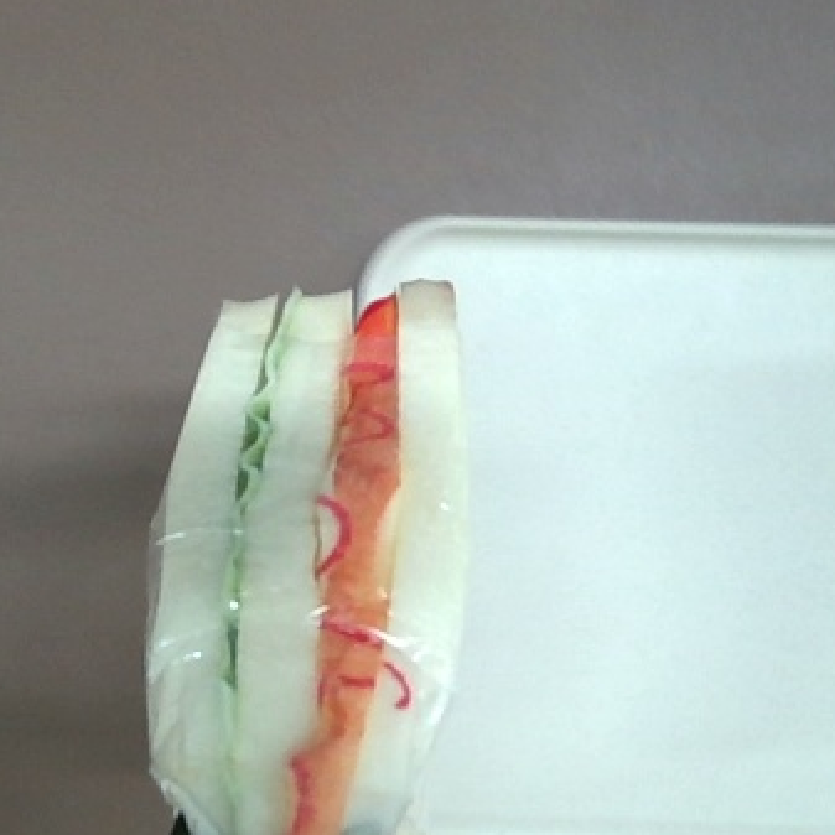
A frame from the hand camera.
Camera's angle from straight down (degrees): 5°
